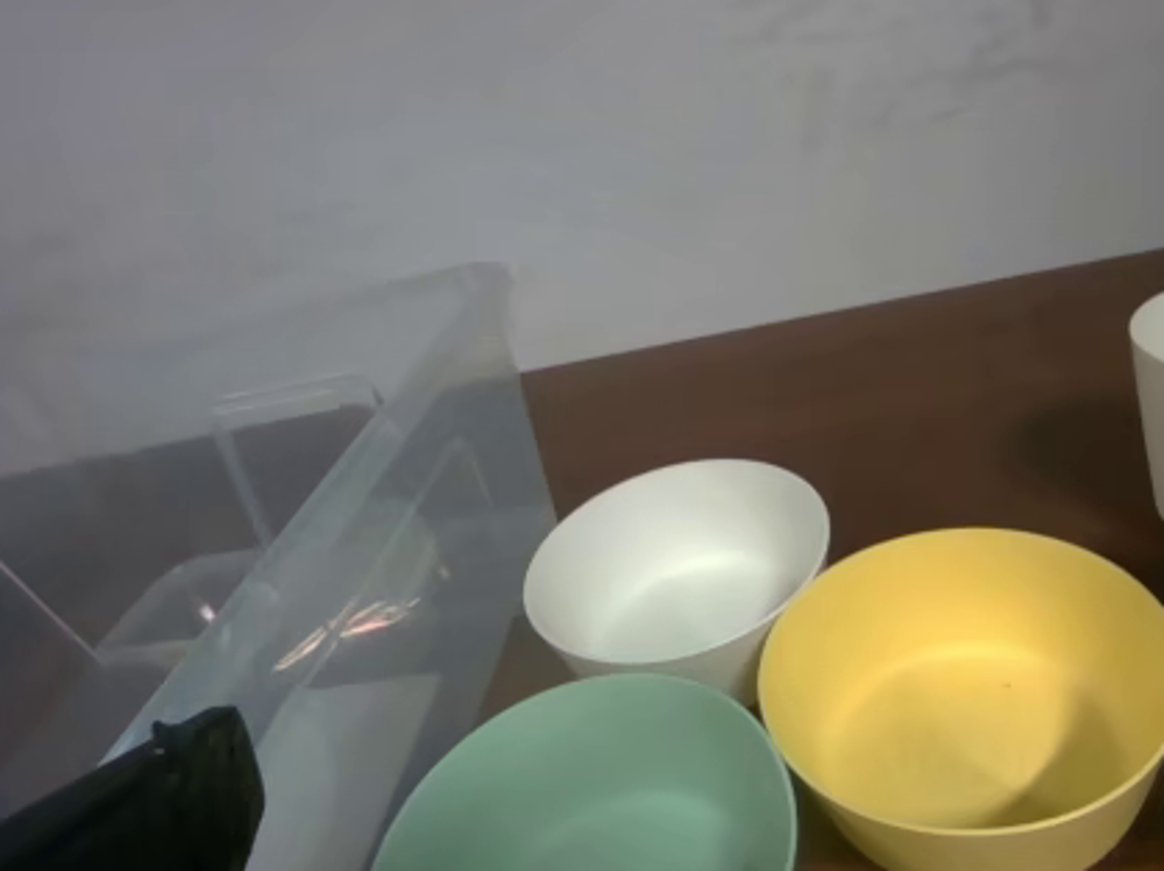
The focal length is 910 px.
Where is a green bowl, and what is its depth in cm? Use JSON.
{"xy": [602, 819], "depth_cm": 29.7}
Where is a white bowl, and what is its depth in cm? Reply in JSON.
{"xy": [672, 569], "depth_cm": 40.3}
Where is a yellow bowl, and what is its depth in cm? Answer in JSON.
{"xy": [973, 666], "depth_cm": 31.7}
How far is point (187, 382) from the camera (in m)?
0.462
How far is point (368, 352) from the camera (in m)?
0.443
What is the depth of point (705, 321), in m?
0.628
